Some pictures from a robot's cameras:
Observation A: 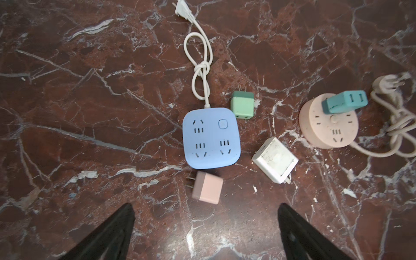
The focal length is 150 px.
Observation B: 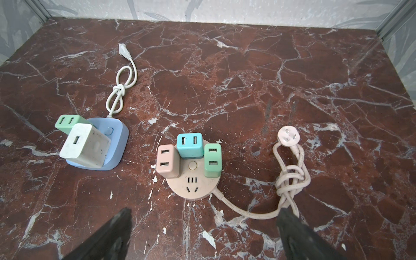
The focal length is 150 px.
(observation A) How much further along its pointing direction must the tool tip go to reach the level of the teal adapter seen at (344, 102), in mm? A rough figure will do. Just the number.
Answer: 169
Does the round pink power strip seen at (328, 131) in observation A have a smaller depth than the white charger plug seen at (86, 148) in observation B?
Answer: no
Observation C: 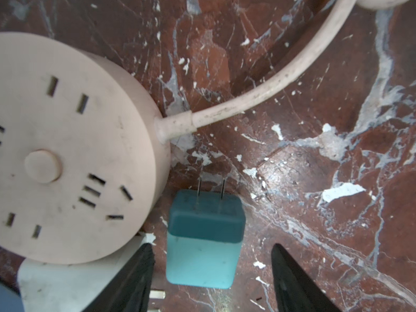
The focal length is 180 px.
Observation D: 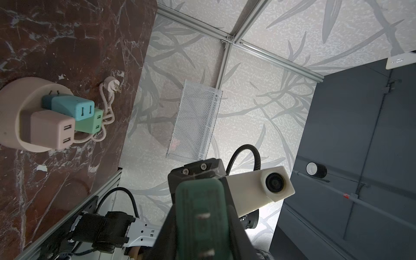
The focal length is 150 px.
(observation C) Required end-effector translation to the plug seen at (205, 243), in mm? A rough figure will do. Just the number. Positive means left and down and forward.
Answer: (4, -6, 3)
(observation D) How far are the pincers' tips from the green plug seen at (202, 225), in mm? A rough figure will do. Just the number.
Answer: 22
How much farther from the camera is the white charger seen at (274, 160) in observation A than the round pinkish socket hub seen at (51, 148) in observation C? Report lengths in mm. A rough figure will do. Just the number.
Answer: 175
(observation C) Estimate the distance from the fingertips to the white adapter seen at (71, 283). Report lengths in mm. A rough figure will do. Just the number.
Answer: 76
